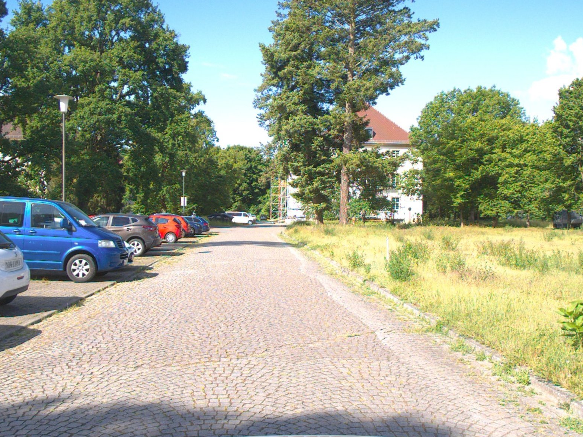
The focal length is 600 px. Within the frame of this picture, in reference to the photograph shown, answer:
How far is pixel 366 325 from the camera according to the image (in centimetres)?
847

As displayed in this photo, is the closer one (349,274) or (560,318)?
(560,318)

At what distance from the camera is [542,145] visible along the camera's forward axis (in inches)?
1776

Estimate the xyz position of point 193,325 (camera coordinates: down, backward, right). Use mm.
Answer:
(1425, -8362, -1367)

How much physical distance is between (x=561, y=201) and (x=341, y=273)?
1717 inches

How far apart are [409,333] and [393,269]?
498 cm

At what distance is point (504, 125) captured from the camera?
60.1 metres

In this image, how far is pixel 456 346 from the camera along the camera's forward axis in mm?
7437

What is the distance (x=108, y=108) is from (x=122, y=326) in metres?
54.2

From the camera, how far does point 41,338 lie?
26.2 feet

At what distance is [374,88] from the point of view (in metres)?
53.2

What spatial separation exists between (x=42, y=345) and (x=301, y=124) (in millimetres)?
48337

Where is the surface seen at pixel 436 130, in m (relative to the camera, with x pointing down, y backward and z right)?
(-10.74, -76.95, 18.64)

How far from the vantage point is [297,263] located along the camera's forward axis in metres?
20.0

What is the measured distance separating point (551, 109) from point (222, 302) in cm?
4121

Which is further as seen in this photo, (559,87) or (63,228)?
(559,87)

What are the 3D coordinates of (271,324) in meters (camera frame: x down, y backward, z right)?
(1.42, -8.49, -0.28)

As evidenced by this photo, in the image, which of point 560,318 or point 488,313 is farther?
point 488,313

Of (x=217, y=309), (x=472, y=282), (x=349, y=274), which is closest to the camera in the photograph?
(x=217, y=309)

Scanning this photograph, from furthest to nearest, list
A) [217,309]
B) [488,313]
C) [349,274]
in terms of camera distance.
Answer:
1. [349,274]
2. [217,309]
3. [488,313]

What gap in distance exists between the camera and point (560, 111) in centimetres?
4471

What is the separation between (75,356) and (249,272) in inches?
382

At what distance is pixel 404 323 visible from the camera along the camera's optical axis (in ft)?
29.4
